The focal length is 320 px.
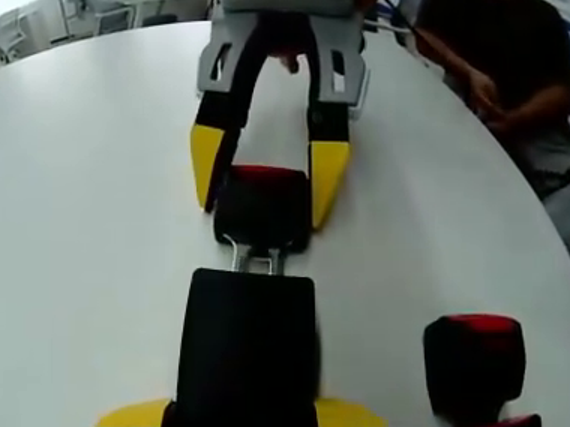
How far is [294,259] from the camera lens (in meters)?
0.171

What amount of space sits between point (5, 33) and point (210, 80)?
14.645 ft

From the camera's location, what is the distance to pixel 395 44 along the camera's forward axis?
0.519 m

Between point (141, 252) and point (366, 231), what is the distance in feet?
0.438

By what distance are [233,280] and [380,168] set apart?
0.162 meters

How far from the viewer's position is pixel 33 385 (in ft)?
0.334

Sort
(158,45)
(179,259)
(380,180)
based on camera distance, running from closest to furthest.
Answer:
(179,259)
(380,180)
(158,45)

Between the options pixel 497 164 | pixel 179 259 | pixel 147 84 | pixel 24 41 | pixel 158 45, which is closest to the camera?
pixel 179 259

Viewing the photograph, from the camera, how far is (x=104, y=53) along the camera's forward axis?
417 mm

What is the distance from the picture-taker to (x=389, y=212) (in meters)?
0.204

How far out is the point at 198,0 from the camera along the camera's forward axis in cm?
190.8

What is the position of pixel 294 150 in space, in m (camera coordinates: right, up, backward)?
(0.008, 0.048, -0.239)

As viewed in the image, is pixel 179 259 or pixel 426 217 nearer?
pixel 179 259

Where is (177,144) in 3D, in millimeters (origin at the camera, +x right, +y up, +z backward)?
(-82, 56, -234)

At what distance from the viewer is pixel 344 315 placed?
0.151 meters

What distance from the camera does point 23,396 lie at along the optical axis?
9.6cm

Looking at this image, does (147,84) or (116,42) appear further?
(116,42)

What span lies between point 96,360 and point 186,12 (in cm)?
252.5

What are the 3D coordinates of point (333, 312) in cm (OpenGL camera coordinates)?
(2.5, -4.9, -15.2)

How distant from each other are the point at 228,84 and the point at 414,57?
44.5 centimetres

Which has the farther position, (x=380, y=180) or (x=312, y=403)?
(x=380, y=180)

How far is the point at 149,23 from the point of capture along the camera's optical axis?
1781 millimetres

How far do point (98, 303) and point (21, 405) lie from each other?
0.237 feet
